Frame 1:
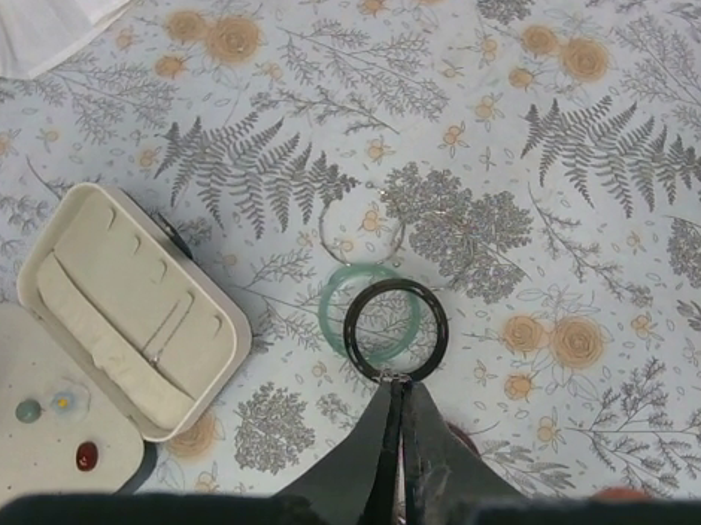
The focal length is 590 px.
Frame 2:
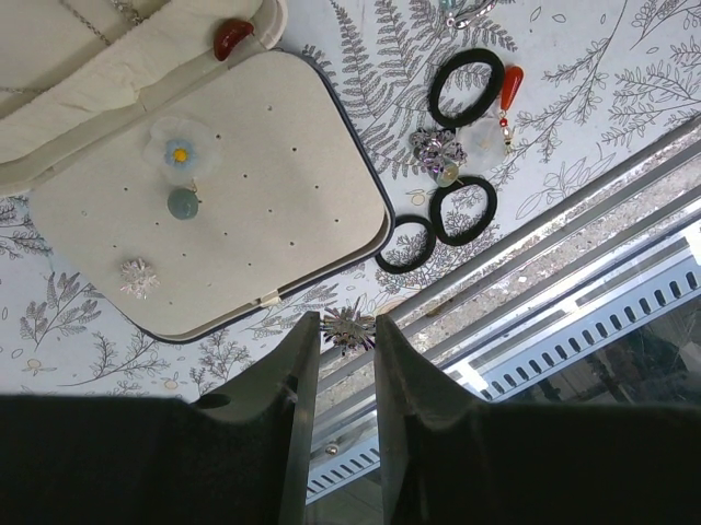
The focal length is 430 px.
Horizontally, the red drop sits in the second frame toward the right.
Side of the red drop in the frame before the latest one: left.
